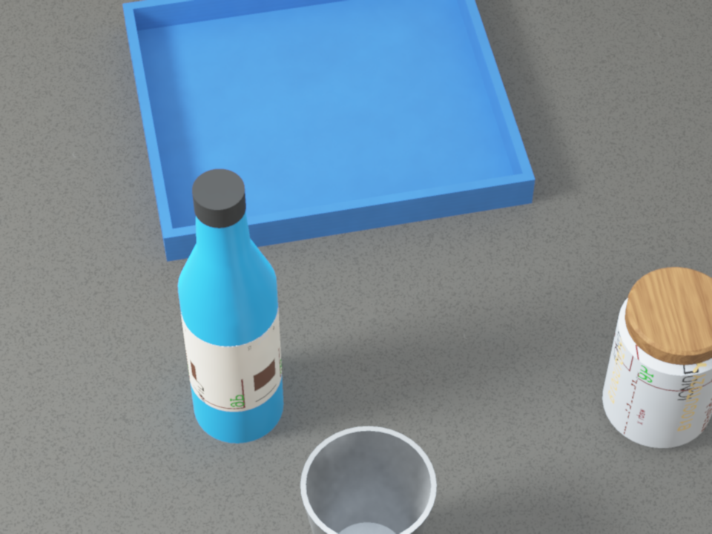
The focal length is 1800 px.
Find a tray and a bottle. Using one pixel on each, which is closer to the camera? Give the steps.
Tray: at (324, 113), depth ≈ 135.3 cm
Bottle: at (230, 317), depth ≈ 107.3 cm
Comparison: 107.3 < 135.3
Answer: bottle
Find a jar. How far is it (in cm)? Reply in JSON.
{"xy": [662, 360], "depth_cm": 110.4}
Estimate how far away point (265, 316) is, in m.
1.088
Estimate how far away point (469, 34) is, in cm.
139.4
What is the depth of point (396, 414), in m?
1.200
